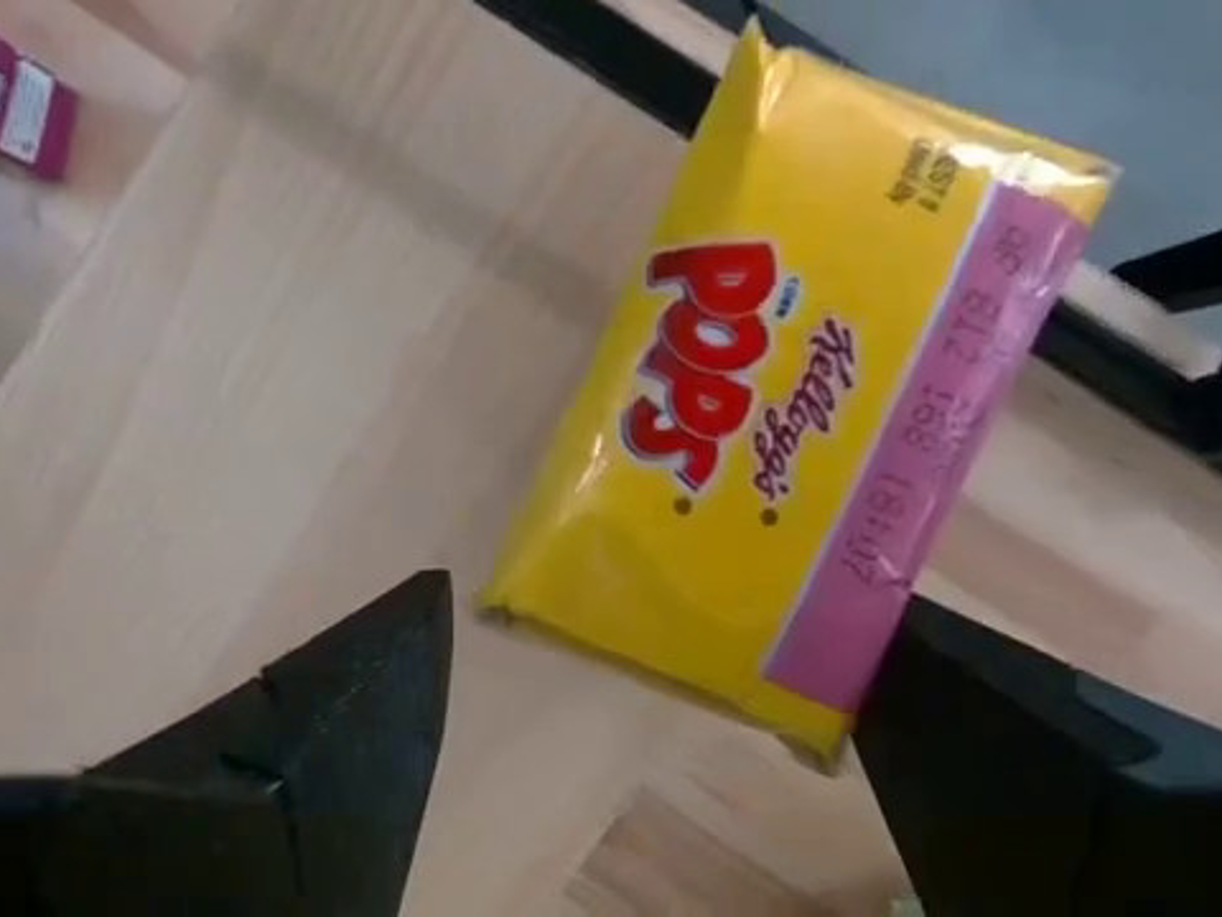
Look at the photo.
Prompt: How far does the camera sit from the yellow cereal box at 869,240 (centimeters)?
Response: Around 8.0 cm

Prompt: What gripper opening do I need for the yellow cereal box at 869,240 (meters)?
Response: Around 0.038 m

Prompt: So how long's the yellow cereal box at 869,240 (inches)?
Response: Around 2.5 in

